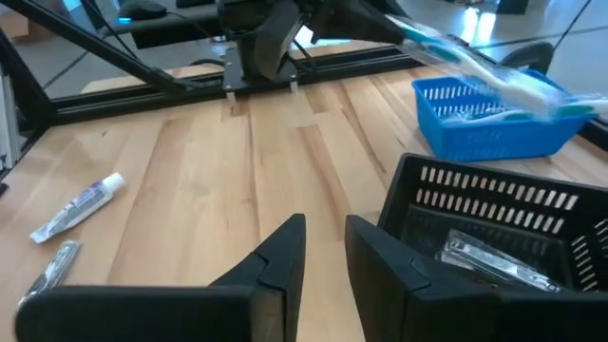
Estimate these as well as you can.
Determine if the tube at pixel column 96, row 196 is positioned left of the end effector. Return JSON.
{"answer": true}
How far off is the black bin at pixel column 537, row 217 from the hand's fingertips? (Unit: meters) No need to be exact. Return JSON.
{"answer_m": 0.24}
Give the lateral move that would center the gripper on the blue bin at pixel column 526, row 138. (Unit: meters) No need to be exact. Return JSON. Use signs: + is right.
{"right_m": 0.23}
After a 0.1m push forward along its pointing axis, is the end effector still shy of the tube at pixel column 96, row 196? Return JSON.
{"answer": true}
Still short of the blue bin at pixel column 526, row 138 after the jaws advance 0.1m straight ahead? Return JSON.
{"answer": true}
